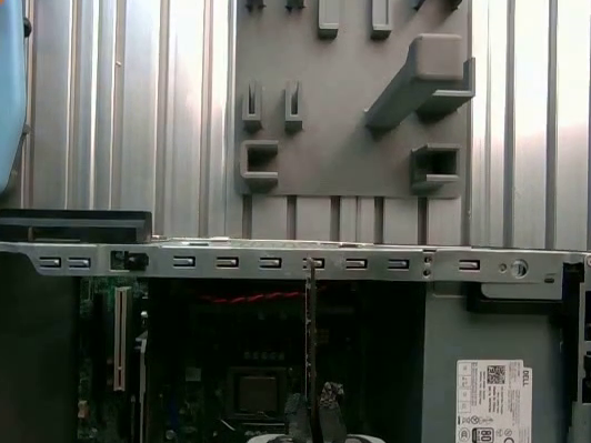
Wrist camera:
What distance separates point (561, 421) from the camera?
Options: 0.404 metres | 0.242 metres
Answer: 0.242 metres
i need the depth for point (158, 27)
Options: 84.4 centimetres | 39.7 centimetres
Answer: 39.7 centimetres
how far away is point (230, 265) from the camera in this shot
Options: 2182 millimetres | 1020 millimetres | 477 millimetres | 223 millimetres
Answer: 223 millimetres
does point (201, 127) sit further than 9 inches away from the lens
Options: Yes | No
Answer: Yes
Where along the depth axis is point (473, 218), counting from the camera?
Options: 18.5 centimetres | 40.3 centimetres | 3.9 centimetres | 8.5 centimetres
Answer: 40.3 centimetres
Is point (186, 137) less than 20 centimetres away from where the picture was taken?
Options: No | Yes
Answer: No
